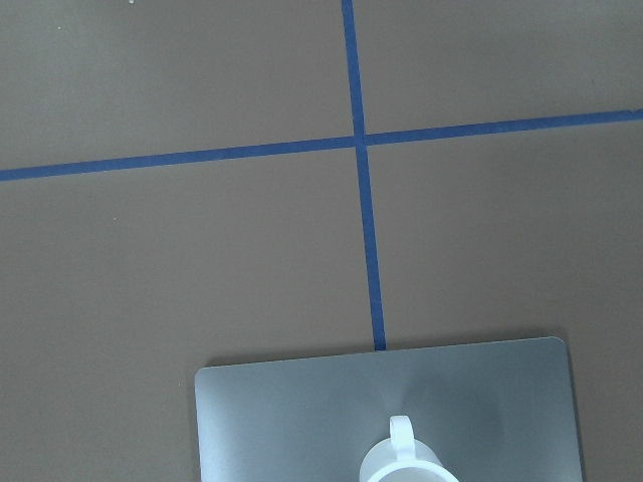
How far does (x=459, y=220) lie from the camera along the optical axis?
0.40 meters

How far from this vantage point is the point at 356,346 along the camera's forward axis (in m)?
0.39

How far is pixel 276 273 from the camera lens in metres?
0.40

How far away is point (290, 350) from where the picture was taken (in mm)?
393

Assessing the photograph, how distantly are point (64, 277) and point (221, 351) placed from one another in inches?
5.99

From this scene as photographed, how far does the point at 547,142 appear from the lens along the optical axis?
1.307 feet

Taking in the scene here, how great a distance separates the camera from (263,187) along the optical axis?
0.41 m

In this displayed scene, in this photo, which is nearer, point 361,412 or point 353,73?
point 361,412

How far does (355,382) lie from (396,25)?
309 millimetres

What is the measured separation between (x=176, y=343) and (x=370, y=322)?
0.543 feet

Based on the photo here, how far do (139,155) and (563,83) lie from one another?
0.37 m

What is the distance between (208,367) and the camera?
39.5cm

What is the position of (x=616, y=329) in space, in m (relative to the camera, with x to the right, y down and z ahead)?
(0.242, 0.071, 0.384)

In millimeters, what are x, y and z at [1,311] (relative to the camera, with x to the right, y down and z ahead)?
(-279, 59, 405)

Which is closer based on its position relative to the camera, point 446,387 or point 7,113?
point 446,387

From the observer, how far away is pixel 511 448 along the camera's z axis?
375 millimetres

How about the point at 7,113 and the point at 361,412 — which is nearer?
the point at 361,412

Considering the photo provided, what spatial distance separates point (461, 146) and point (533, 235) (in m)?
0.10

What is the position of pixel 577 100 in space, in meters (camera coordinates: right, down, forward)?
(0.219, -0.123, 0.400)

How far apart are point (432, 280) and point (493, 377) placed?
0.300ft

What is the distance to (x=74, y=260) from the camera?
40.6cm
